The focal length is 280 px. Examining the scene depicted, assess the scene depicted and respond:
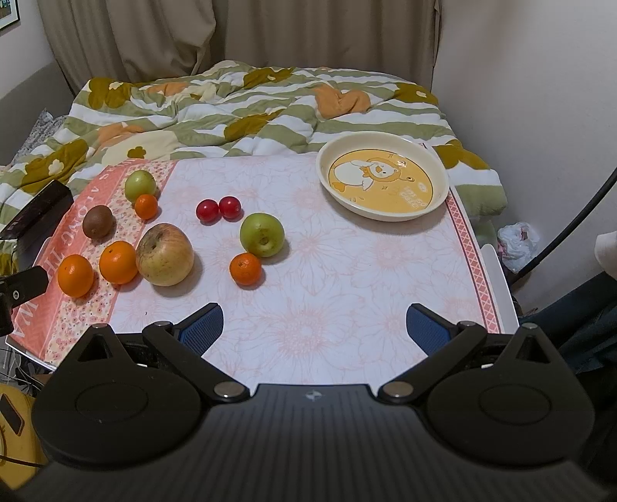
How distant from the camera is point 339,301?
307mm

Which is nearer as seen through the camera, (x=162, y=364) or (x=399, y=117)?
(x=162, y=364)

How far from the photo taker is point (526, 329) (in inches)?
2.80

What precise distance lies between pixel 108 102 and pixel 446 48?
1509mm

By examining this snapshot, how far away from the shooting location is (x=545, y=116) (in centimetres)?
54.9

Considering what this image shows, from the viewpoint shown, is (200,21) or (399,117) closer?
(399,117)

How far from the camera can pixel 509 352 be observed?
6.2 centimetres

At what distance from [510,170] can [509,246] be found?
0.877ft

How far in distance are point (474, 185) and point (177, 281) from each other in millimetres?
612

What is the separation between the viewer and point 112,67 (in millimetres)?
1098

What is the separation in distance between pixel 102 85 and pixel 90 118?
169 millimetres

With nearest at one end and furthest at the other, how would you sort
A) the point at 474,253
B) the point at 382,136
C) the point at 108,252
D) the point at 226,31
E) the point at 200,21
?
the point at 108,252 < the point at 474,253 < the point at 382,136 < the point at 200,21 < the point at 226,31

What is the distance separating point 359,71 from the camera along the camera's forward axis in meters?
1.234

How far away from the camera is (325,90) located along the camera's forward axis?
950mm

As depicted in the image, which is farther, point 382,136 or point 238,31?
point 238,31

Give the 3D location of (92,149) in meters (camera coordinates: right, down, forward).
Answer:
(-0.826, -0.331, 0.812)

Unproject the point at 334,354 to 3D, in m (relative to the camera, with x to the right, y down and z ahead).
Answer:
(0.022, 0.116, 0.269)

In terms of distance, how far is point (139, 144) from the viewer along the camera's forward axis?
0.777 meters

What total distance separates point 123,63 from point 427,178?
5.238 ft

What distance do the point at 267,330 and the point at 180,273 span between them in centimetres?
11.4

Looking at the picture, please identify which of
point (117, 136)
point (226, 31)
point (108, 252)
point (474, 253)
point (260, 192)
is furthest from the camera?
point (226, 31)

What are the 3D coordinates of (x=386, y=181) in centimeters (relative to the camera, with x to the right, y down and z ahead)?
(11.3, -8.5, 42.2)

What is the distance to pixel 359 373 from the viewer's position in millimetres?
256
